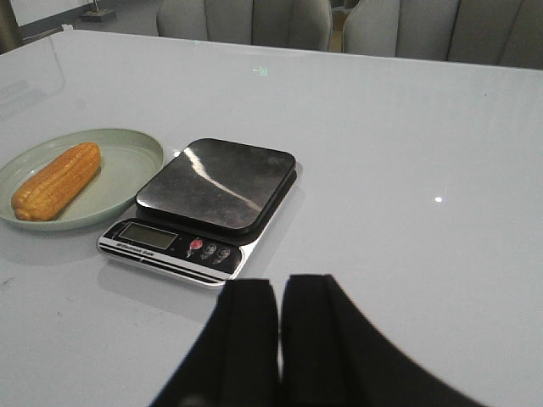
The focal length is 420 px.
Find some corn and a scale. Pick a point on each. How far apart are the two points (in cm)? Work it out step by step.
Corn: at (46, 192), depth ≈ 44.2 cm
Scale: at (206, 209), depth ≈ 41.2 cm
Offset across the image ≈ 17.3 cm
Depth offset = 44.2 − 41.2 = 3.0 cm
Distance = √(offset across the image² + depth offset²) = √(17.3² + 3.0²) = 17.6 cm
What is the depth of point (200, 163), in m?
0.479
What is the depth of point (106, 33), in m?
1.037
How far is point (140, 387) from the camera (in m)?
0.312
